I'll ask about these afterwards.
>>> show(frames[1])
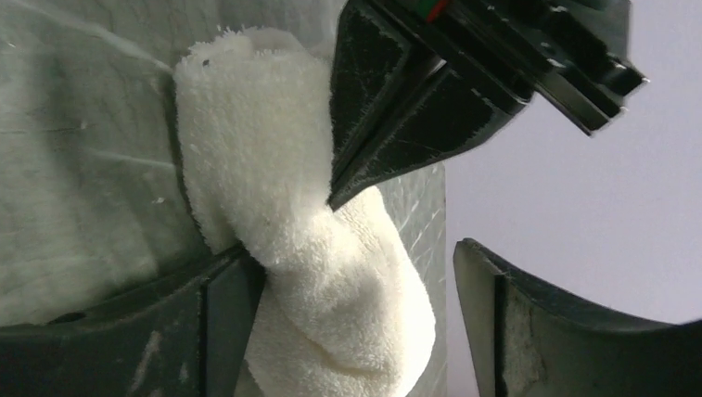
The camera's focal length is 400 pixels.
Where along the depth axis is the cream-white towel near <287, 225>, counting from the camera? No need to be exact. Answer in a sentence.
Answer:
The cream-white towel near <287, 225> appears at a camera distance of 13 cm.
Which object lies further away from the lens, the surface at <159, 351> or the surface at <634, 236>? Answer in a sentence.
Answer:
Between the surface at <159, 351> and the surface at <634, 236>, the more distant from the lens is the surface at <634, 236>.
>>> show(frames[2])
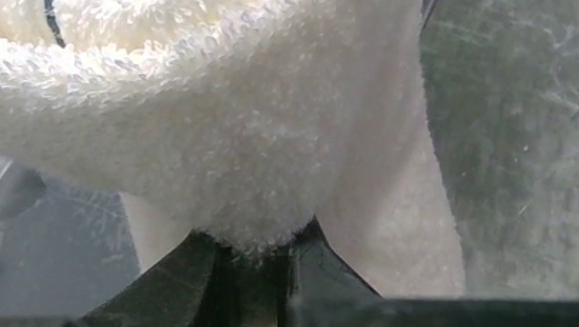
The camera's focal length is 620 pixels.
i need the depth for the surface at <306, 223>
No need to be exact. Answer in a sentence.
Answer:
The distance between the lens and the surface at <306, 223> is 11 cm.
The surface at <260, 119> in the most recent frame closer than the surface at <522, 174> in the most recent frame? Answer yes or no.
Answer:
Yes.
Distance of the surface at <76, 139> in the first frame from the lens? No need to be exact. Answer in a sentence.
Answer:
From the look of it, the surface at <76, 139> in the first frame is 10 cm from the camera.
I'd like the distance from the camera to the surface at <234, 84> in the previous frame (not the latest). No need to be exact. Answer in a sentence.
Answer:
The range from the camera to the surface at <234, 84> in the previous frame (not the latest) is 12 cm.
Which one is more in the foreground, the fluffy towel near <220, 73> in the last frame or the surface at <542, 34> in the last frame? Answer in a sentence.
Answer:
When the fluffy towel near <220, 73> in the last frame and the surface at <542, 34> in the last frame are compared by distance to the camera, the closer is the fluffy towel near <220, 73> in the last frame.
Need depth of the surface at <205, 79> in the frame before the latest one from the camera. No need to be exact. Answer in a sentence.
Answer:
The distance between the lens and the surface at <205, 79> in the frame before the latest one is 12 cm.
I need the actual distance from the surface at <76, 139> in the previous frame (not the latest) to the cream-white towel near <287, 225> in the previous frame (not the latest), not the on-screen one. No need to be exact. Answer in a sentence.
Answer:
Measured in 3D, the distance from the surface at <76, 139> in the previous frame (not the latest) to the cream-white towel near <287, 225> in the previous frame (not the latest) is 6 cm.
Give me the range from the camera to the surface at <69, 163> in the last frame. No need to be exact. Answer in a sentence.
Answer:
The depth of the surface at <69, 163> in the last frame is 9 cm.
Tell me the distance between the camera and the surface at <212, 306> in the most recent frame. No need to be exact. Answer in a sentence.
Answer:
The surface at <212, 306> in the most recent frame has a depth from the camera of 8 cm.
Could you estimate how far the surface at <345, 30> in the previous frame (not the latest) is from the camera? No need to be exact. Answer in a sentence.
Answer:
From where the picture was taken, the surface at <345, 30> in the previous frame (not the latest) is about 11 cm away.
